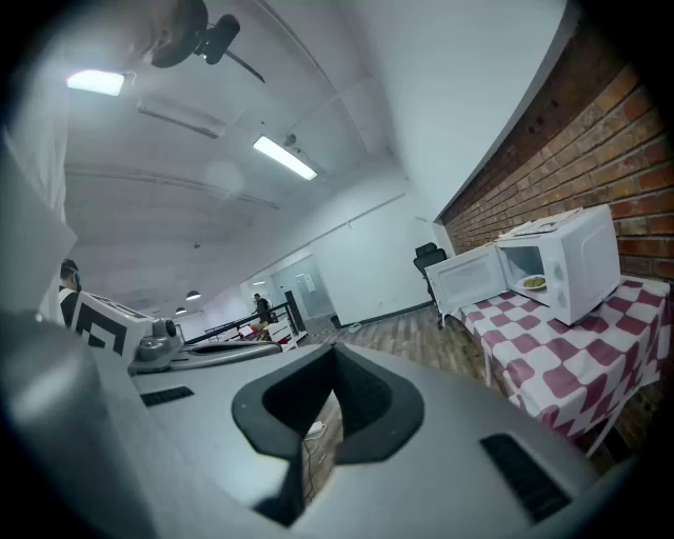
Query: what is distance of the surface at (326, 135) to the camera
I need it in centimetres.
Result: 212 centimeters
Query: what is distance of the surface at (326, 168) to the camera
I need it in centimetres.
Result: 299 centimeters
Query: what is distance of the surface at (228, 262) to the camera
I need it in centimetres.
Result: 488 centimeters
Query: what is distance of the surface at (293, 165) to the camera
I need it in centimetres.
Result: 208 centimeters
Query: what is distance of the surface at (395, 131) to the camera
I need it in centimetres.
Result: 175 centimeters
